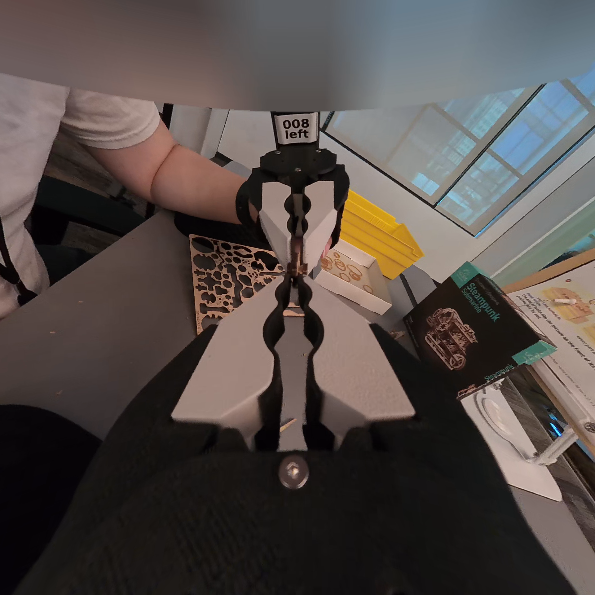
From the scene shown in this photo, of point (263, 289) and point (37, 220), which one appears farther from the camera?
point (37, 220)

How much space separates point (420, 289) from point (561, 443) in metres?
0.456

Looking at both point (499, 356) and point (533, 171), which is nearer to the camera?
point (499, 356)

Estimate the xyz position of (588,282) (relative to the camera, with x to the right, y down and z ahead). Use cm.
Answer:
(45.5, -2.3, 39.1)

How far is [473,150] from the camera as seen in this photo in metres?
2.596

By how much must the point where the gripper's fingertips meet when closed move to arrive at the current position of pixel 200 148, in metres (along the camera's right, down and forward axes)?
(-1.000, -1.525, 2.420)

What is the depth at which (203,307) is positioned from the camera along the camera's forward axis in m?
0.306

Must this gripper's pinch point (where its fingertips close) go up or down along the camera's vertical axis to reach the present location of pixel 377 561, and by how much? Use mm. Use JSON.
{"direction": "down", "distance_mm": 55}

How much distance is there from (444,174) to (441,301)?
2.970m

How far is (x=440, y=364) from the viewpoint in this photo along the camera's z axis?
1.417 feet

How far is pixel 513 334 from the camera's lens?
1.137 feet

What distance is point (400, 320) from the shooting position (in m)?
0.550

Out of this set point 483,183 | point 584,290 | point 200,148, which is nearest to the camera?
point 584,290

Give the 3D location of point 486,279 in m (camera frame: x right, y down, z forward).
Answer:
(0.314, -0.030, 0.415)

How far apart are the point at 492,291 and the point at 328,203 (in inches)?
13.86

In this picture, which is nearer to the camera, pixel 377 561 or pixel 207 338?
pixel 377 561

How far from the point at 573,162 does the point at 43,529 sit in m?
4.045

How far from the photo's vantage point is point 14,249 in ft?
0.821

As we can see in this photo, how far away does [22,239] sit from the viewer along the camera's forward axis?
0.869 ft

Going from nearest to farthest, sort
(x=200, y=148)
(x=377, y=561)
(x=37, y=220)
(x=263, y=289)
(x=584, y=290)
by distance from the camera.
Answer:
(x=377, y=561) → (x=263, y=289) → (x=584, y=290) → (x=37, y=220) → (x=200, y=148)

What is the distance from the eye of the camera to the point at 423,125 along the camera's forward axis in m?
2.502

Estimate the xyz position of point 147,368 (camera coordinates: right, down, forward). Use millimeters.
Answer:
(-138, 65, 230)

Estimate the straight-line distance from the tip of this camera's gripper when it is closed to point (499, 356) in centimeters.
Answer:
36.3

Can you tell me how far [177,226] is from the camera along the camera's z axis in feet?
1.272

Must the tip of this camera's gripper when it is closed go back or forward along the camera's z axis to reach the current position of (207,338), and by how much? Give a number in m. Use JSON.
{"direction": "back", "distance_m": 0.064}

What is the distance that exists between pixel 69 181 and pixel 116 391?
6.010ft

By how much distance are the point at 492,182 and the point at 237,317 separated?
12.040 feet
